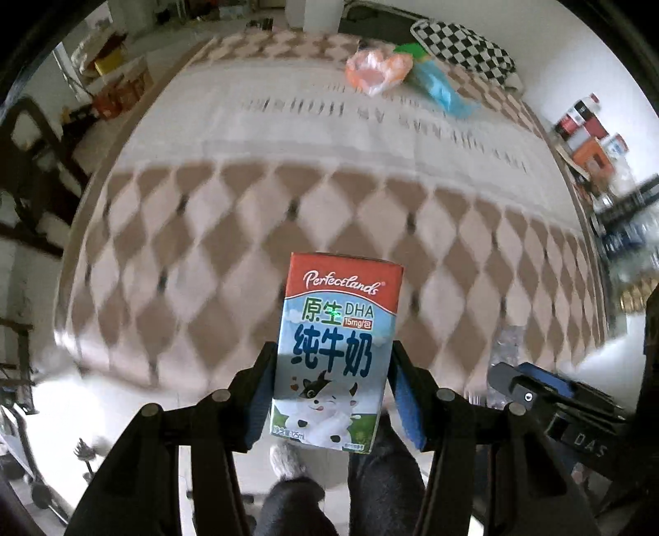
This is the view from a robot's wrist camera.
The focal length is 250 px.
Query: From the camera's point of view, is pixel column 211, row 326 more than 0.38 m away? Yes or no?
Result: No
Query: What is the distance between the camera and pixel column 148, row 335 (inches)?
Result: 7.3 in
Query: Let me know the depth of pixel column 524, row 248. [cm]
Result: 27.6 cm
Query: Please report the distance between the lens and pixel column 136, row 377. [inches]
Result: 7.2 in
